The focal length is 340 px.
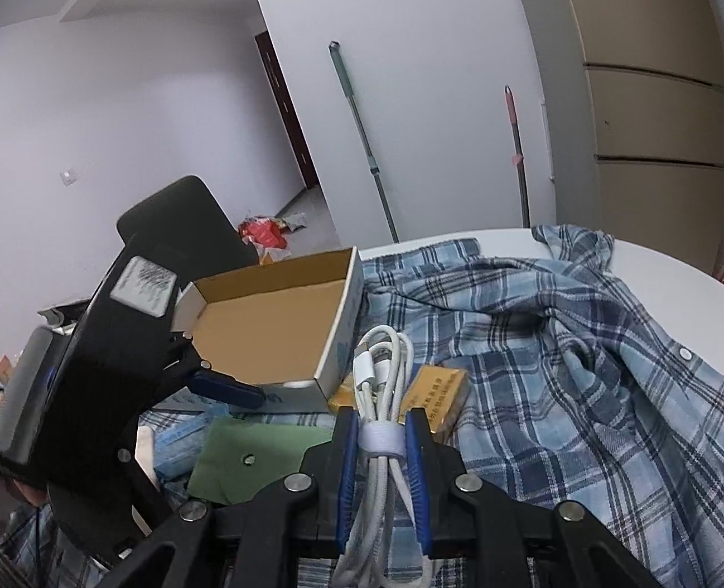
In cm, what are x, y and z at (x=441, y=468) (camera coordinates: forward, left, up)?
(8.0, -2.1, -4.5)

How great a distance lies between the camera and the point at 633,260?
0.293 m

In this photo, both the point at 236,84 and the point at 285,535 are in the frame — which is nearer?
the point at 285,535

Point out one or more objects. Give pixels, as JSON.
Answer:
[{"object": "coiled white cable", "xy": [385, 380]}]

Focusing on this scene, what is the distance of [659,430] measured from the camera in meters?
0.137

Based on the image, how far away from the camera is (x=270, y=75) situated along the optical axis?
134.40 inches

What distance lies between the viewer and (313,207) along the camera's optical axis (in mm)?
3468

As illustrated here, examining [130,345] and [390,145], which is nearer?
[130,345]

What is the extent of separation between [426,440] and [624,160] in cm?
95.7

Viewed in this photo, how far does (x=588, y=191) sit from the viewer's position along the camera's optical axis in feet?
2.651

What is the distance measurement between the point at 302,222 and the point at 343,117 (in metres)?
1.950

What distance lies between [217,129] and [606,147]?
9.554ft

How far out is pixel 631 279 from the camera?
0.893 ft

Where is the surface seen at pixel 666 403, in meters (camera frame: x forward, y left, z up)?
(0.118, -0.158, -0.052)

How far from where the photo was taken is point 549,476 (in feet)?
0.501

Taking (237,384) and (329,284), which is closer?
(237,384)

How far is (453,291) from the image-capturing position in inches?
12.05

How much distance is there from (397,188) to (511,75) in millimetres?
656
